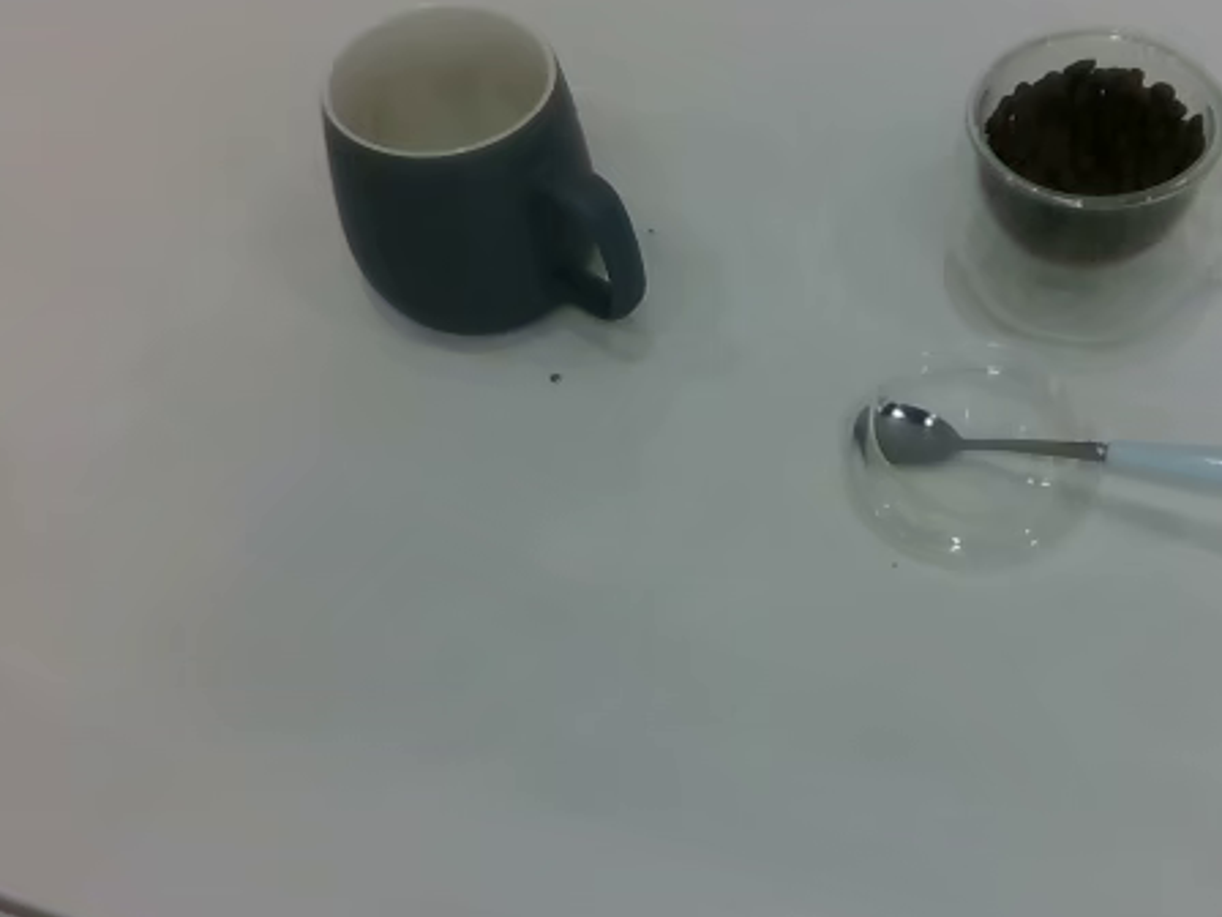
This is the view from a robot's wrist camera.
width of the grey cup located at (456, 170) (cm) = 9
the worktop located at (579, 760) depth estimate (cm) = 52
